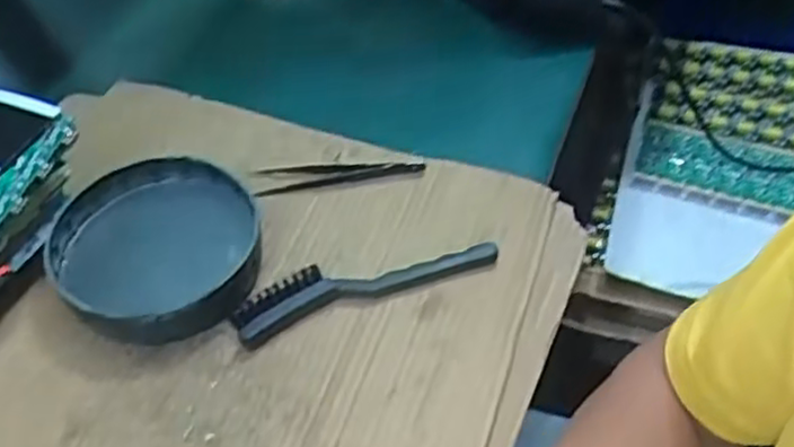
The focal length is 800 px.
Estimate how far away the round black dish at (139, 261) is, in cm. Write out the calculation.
Opposite edges: (44, 250), (261, 250)
Real size parallel to the image plane ≈ 14.1 cm
Size in pixels = 261 - 44 = 217 px
Depth = focal length * real size / size in pixels = 800 * 14.1 / 217 = 52.0 cm
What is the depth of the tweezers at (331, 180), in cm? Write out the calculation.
Opposite edges: (254, 193), (426, 167)
Real size parallel to the image plane ≈ 12.4 cm
Size in pixels = sqrt((426 - 254)^2 + (193 - 167)^2) = 174 px
Depth = focal length * real size / size in pixels = 800 * 12.4 / 174 = 57.0 cm
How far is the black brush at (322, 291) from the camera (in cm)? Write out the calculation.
Opposite edges: (238, 335), (495, 243)
Real size parallel to the image plane ≈ 17.3 cm
Size in pixels = sqrt((495 - 238)^2 + (335 - 243)^2) = 273 px
Depth = focal length * real size / size in pixels = 800 * 17.3 / 273 = 50.7 cm
